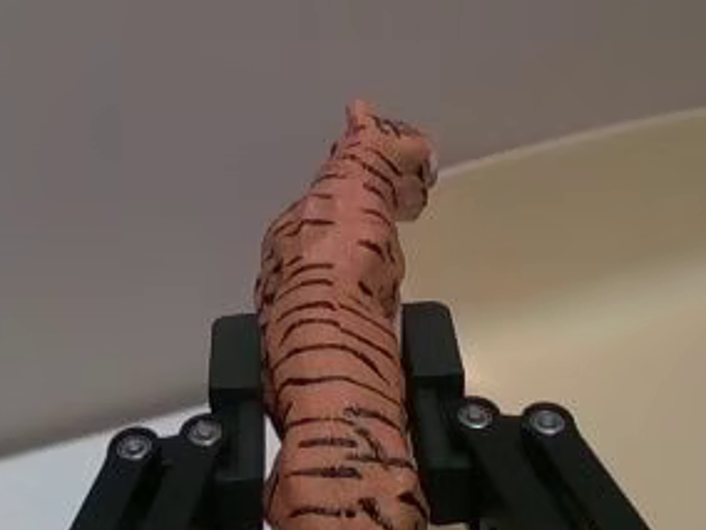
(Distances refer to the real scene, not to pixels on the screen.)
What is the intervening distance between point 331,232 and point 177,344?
182mm

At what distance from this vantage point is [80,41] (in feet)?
0.839

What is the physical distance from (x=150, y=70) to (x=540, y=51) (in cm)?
13.7

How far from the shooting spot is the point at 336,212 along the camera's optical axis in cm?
17.4

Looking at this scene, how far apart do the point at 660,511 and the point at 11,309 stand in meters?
0.212

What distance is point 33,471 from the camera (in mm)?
331

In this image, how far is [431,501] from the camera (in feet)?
0.518

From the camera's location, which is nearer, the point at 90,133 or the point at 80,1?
the point at 80,1

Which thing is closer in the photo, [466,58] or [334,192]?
[334,192]

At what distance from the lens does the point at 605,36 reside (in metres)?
0.342

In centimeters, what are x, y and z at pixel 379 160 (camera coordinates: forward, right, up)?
(18.4, 0.5, 2.0)

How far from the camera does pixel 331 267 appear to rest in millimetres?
168

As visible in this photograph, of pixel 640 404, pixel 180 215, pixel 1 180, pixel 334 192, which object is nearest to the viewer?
pixel 334 192

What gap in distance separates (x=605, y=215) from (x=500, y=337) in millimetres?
60

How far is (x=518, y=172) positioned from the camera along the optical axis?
0.343m

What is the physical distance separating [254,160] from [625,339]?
0.166m

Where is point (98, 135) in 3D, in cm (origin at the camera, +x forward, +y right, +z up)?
(27.6, -7.3, 3.7)

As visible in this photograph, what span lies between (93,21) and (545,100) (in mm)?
165

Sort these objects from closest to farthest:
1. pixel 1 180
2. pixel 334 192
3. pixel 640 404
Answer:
pixel 334 192 → pixel 1 180 → pixel 640 404

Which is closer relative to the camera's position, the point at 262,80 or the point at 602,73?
the point at 262,80

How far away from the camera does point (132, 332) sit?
0.329 meters

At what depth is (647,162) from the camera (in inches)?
14.47

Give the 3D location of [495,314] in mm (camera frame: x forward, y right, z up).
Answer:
(368, 52, -17)
